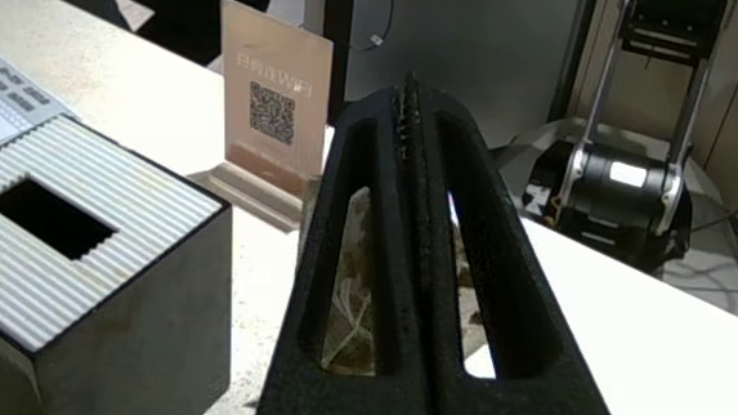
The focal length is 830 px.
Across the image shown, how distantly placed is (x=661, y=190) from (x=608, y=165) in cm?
8.9

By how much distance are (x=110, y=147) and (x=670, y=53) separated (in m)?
1.169

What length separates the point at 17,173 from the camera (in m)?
0.450

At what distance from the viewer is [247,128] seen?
66.8 cm

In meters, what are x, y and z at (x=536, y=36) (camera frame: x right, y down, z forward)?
(0.353, -0.366, 1.759)

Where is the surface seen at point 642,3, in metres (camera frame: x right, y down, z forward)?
(0.437, -0.330, 1.328)

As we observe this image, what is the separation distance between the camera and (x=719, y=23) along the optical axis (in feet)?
4.269

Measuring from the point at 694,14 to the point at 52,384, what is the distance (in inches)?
47.09

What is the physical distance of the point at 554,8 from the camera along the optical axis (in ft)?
5.601

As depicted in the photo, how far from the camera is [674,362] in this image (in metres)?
0.580

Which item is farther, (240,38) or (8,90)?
(8,90)

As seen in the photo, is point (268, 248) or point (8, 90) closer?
point (268, 248)

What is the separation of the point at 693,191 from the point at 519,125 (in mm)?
416

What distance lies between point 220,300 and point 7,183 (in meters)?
0.135

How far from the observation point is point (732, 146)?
1.766 m

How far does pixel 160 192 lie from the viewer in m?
0.447

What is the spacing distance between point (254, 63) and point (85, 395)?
1.003ft

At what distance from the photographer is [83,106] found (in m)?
0.776

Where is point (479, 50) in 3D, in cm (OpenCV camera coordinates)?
(24.3, -35.2, 184.2)

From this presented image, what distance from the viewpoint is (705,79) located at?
4.416ft
